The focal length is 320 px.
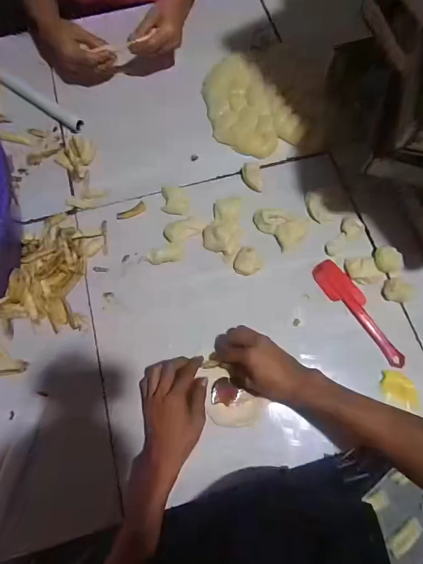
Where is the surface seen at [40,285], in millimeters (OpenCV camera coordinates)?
(-276, 6, 517)

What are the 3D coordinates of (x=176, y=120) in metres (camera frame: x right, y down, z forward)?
(-0.071, -0.323, 0.638)

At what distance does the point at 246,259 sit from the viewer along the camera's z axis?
0.540m

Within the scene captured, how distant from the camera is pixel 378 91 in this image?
53.8 cm

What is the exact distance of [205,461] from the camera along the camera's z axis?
0.450 metres

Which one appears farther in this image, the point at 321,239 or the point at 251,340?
the point at 321,239

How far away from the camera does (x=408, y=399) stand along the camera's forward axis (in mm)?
475

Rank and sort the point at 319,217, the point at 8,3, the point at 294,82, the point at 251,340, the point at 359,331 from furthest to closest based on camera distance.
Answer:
the point at 8,3 > the point at 294,82 > the point at 319,217 > the point at 359,331 > the point at 251,340

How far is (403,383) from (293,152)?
1.456 ft

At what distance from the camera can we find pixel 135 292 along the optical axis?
0.534 meters

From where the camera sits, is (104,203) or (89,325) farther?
(104,203)

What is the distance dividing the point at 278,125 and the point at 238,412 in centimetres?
52.4

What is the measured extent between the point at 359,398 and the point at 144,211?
45.0cm

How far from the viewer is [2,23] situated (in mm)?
720

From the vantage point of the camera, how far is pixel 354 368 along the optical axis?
0.503 meters

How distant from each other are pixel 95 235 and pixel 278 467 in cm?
46.9

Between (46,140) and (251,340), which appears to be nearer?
(251,340)

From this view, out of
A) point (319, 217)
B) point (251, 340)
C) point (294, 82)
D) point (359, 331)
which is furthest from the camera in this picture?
point (294, 82)

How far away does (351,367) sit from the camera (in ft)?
1.656

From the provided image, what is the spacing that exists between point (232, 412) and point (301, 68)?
66.8 cm

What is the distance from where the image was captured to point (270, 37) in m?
0.707

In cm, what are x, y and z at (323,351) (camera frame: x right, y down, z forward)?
(18.2, 11.3, 52.1)

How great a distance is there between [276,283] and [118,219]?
305 mm
